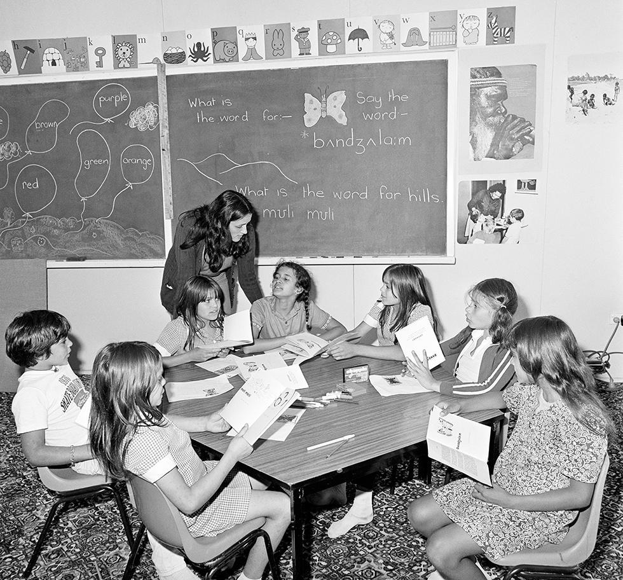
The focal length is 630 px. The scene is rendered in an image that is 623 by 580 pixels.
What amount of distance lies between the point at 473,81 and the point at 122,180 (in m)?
2.62

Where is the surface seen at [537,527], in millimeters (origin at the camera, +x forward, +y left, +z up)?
(1844, -659, -692)

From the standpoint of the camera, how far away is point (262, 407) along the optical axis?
1.87 meters

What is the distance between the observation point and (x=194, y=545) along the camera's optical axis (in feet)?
5.92

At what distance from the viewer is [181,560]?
2.10 m

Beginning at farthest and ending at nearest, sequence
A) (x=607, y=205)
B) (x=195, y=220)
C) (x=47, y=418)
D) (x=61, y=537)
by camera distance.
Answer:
(x=607, y=205) → (x=195, y=220) → (x=61, y=537) → (x=47, y=418)

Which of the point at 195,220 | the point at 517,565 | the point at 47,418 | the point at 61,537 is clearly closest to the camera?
the point at 517,565

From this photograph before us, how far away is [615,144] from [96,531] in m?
3.92

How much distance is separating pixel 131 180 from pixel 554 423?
3719 mm

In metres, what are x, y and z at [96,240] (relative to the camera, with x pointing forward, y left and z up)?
(4.84, 1.65, 0.38)

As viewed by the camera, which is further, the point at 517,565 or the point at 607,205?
the point at 607,205

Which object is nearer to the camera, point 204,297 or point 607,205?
point 204,297

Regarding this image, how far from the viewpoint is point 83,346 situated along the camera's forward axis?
5.07 m

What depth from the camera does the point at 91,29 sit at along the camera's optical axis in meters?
4.68

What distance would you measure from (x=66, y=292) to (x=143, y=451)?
3.62 meters

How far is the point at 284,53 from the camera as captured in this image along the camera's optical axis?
440cm

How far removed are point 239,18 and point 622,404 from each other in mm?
3662

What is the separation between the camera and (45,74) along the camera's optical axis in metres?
4.72

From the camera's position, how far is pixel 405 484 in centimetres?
311

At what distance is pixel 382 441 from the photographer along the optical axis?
2.00 m

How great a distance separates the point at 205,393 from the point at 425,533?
98 centimetres

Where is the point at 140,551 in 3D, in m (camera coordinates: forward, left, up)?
(2.44, 0.66, -1.01)

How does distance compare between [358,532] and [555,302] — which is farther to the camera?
[555,302]
